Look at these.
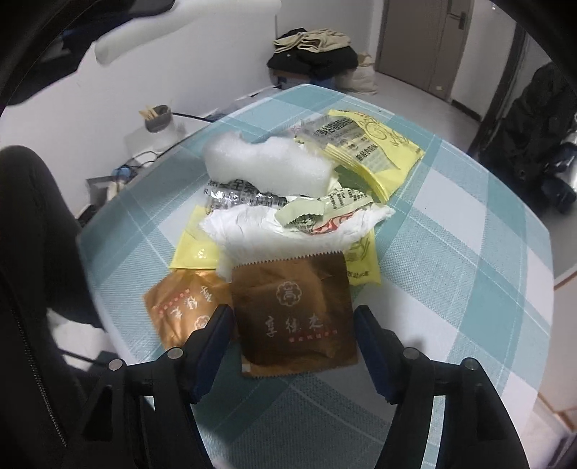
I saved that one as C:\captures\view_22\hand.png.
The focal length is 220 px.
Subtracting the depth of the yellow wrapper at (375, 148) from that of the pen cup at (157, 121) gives 431 mm.
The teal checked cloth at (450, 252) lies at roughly 137 mm from the camera.
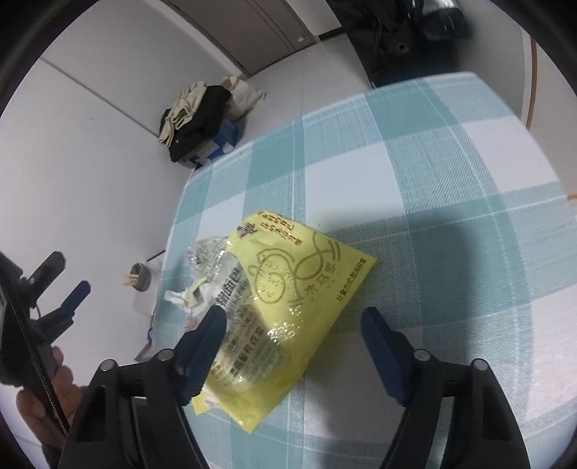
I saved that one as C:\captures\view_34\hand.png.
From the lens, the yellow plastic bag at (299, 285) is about 124 mm away.
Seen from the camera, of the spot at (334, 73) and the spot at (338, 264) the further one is the spot at (334, 73).
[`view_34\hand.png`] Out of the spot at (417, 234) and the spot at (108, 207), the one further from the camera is the spot at (108, 207).
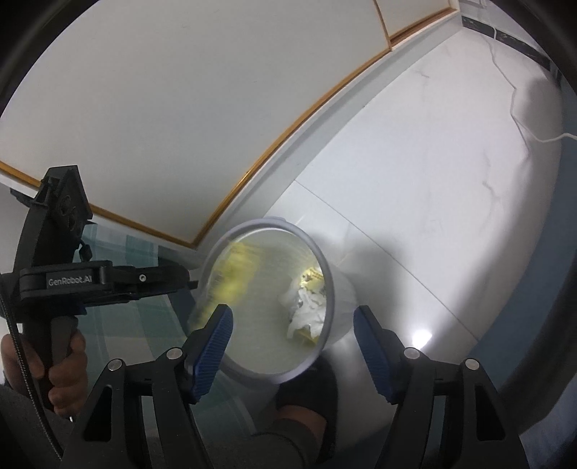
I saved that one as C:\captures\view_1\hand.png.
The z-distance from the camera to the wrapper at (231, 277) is 320 mm.
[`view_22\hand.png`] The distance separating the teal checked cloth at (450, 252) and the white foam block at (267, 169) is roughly 144 mm.
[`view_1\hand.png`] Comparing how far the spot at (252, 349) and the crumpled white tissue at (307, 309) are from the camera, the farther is the crumpled white tissue at (307, 309).
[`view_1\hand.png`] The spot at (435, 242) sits 364 mm from the camera.
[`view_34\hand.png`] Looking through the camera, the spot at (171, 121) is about 873 mm away.
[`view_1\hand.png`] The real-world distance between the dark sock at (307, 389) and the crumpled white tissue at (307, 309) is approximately 157 mm.
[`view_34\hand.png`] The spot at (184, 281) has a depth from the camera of 234 mm.
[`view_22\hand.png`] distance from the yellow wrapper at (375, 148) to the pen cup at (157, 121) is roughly 794 mm
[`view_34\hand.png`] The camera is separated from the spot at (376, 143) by 157 mm.
